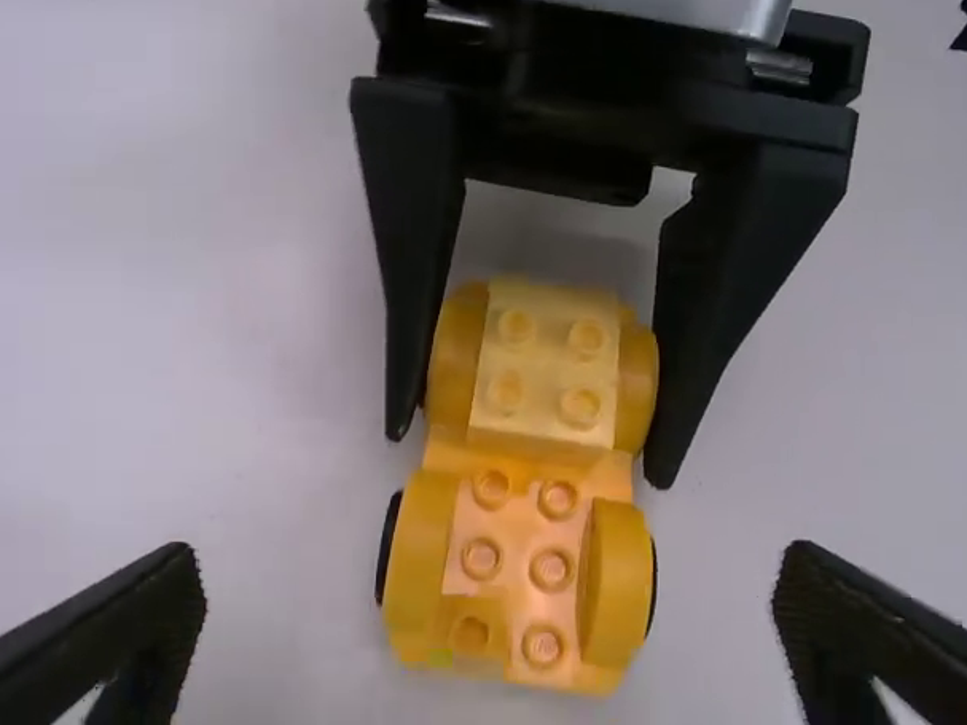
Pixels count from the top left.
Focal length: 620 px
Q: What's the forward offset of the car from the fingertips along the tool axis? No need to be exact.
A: 5 cm
